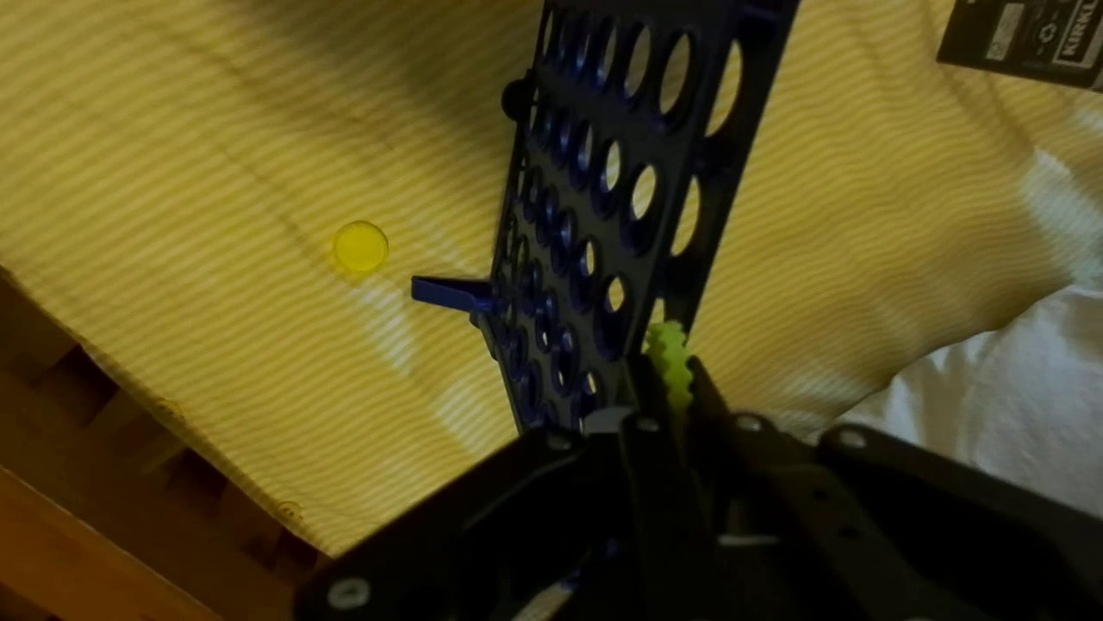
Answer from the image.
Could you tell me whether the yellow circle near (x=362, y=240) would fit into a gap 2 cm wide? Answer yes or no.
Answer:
no
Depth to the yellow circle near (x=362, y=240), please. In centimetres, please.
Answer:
38.6
